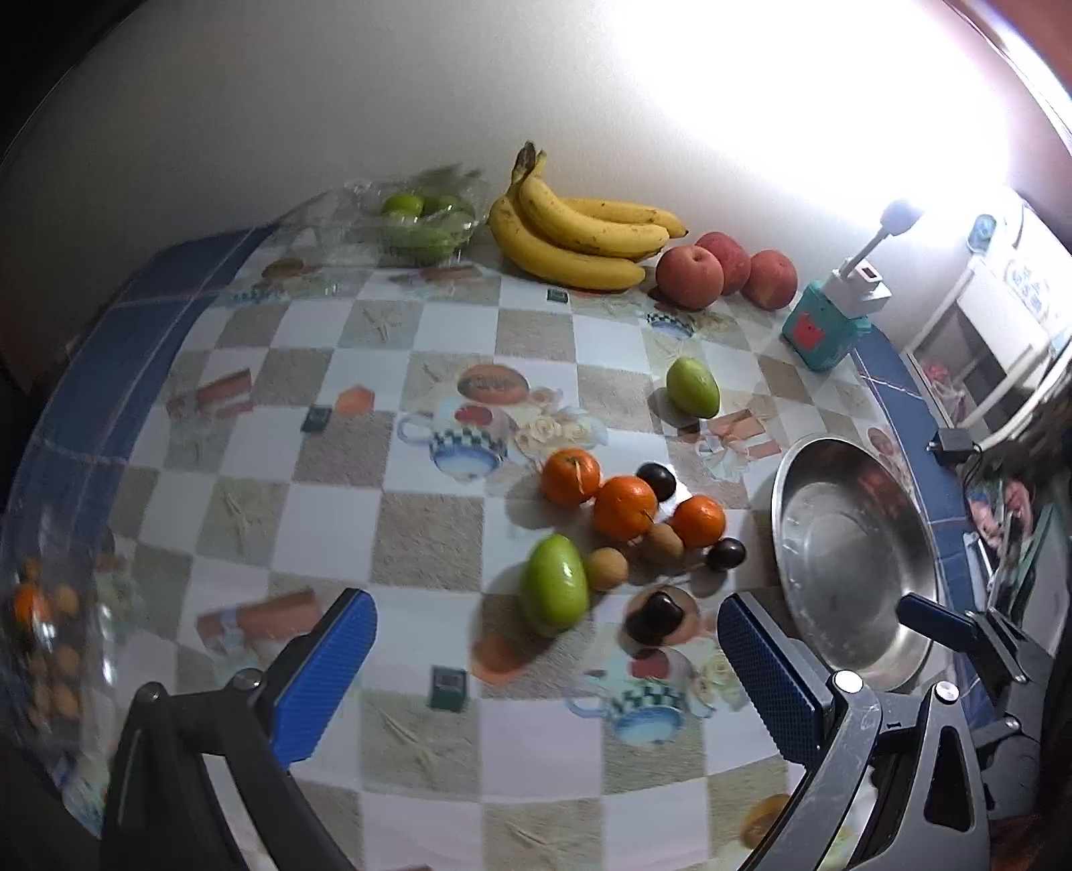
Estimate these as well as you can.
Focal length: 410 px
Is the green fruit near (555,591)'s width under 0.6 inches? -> No
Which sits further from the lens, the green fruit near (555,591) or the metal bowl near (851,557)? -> The metal bowl is the farther one.
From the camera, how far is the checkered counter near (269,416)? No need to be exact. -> The camera is 10 inches from the checkered counter near (269,416).
